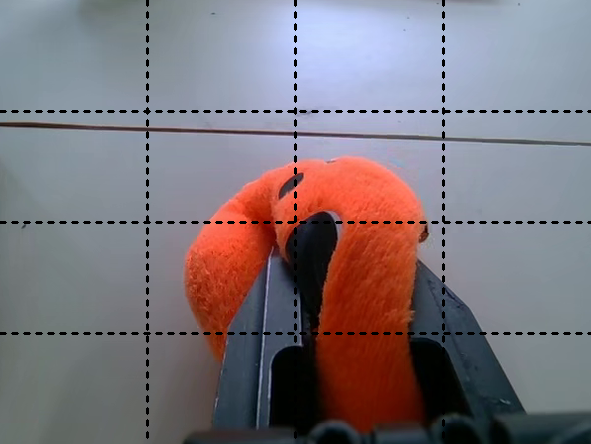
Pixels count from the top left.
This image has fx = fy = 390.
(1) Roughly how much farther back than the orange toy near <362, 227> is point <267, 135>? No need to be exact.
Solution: 10 cm
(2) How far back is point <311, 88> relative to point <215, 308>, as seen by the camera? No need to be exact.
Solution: 10 cm
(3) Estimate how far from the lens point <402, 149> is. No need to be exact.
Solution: 16 cm
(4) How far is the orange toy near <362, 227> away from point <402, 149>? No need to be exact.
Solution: 11 cm
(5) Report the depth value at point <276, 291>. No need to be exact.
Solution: 7 cm
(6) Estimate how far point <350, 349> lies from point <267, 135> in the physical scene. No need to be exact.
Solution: 12 cm
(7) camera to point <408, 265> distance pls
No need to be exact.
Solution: 7 cm
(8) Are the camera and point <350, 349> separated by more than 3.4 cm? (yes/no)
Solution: yes
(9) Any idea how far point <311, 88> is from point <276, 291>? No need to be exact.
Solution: 14 cm
